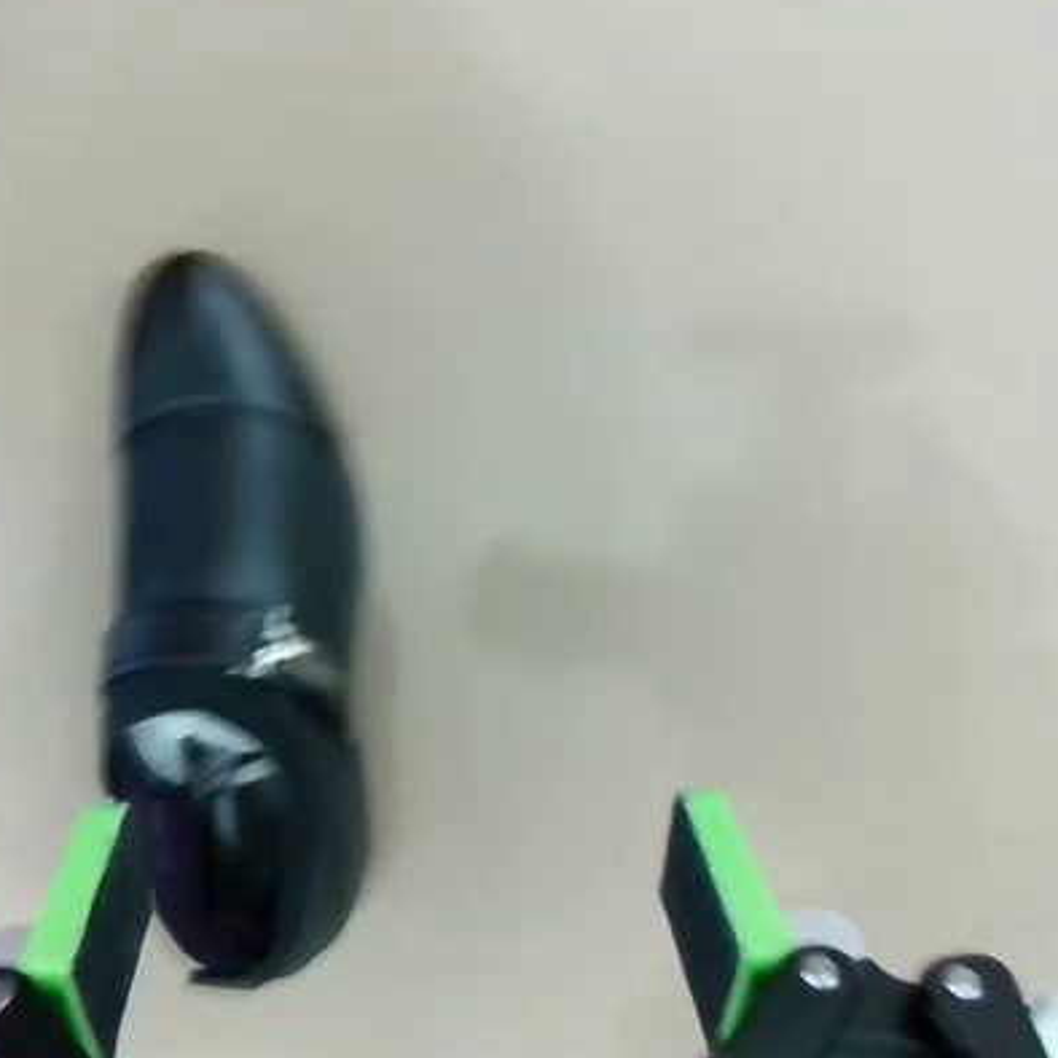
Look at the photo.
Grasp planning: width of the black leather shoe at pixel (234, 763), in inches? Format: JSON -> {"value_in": 3.4}
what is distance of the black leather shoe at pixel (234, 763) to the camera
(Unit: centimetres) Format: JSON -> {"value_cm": 31.4}
